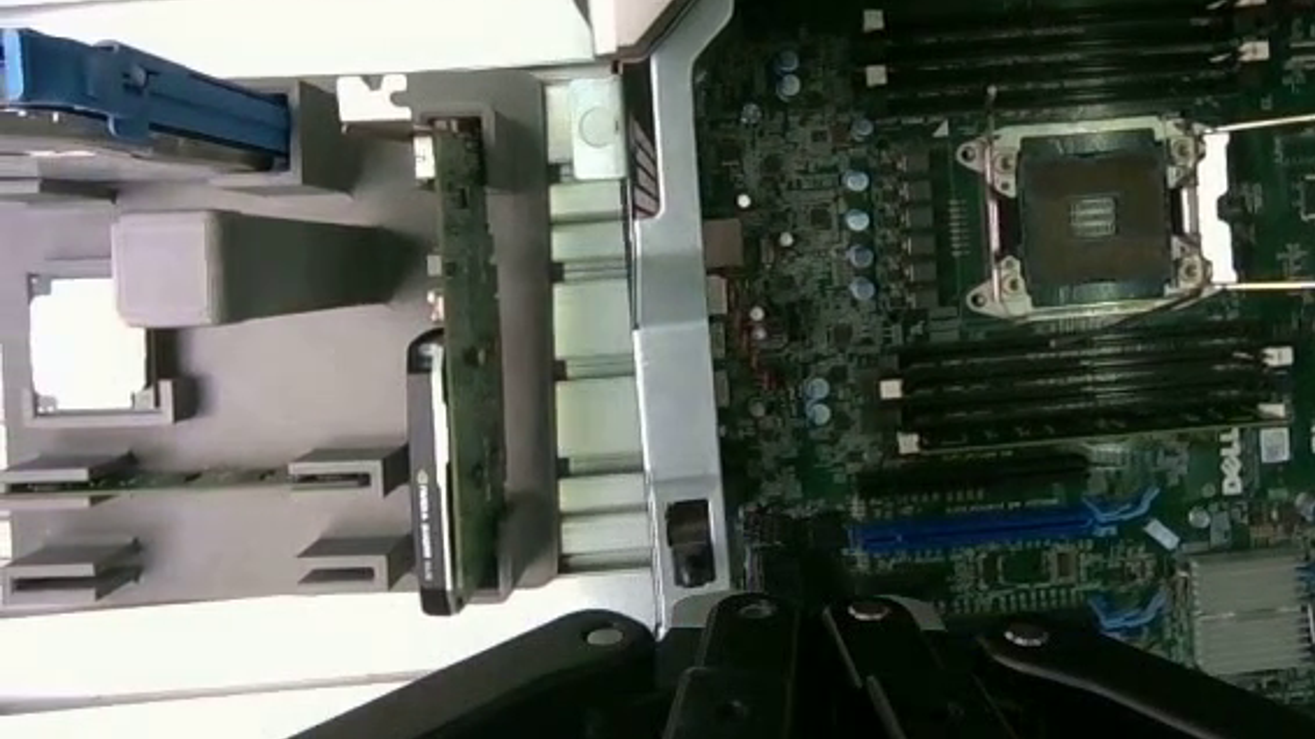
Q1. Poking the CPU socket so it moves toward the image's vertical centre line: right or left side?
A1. right

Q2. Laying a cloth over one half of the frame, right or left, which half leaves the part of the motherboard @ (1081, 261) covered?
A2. right

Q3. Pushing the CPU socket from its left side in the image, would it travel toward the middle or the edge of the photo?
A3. the edge

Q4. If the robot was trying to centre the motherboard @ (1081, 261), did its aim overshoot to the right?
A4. no

